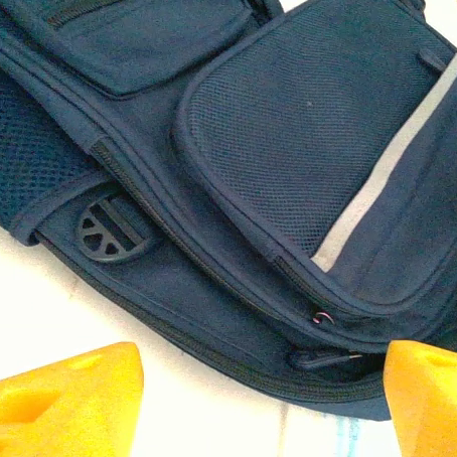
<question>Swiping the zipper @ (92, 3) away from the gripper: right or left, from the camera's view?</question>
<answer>Left.</answer>
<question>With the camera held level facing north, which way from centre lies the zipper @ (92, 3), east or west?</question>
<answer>West.</answer>
